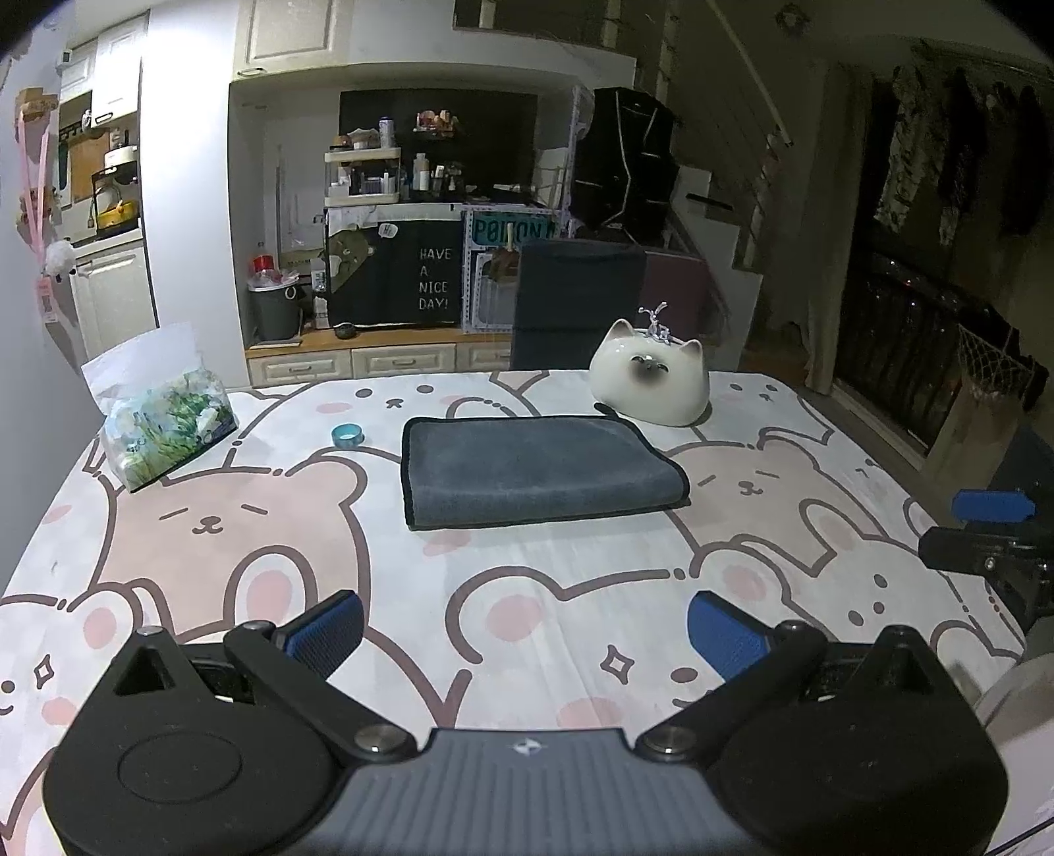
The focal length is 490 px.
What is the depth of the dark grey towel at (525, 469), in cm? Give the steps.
Real size ≈ 30.1 cm
Edges: (400, 475), (677, 463)
Size in pixels = √((677 - 400)² + (475 - 463)²) = 277 px
Depth = focal length × real size / size in pixels = 490 × 30.1 / 277 = 53.2 cm
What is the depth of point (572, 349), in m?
1.434
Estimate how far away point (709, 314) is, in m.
2.379
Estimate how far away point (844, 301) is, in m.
2.558
